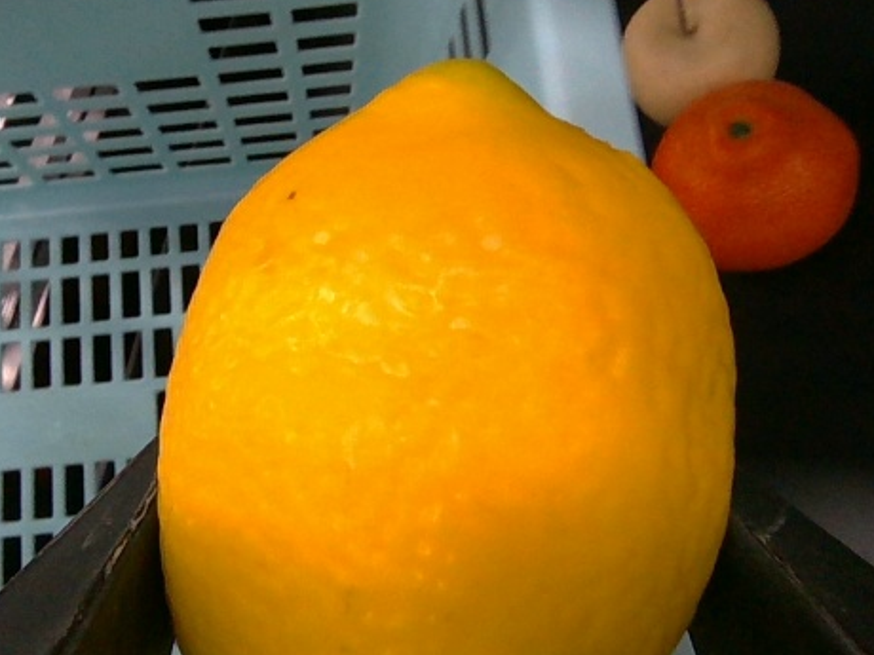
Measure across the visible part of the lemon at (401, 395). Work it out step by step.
True size ~ 5.8 cm
Opposite edges: (168, 395), (732, 395)
Size in the image = 732 - 168 = 564 px
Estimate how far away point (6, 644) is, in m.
0.062
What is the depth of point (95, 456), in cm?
31.5
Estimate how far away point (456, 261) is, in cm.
6.7
